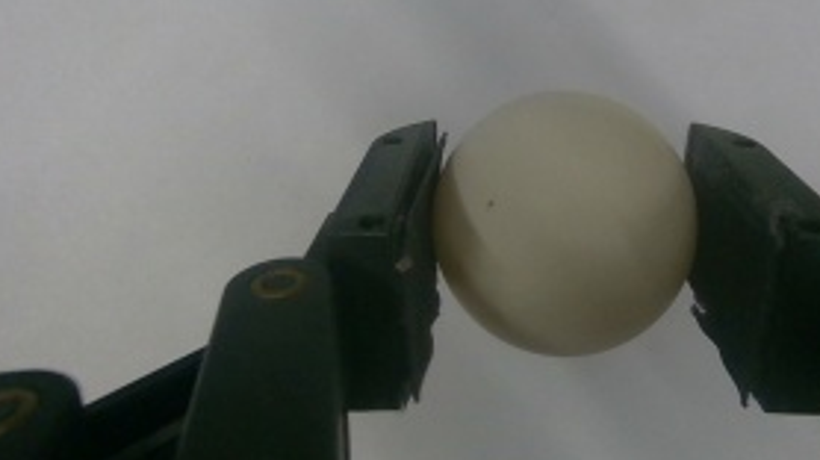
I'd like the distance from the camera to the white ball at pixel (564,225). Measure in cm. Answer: Roughly 8.0 cm
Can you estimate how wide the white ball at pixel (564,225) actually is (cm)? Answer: Roughly 3.5 cm
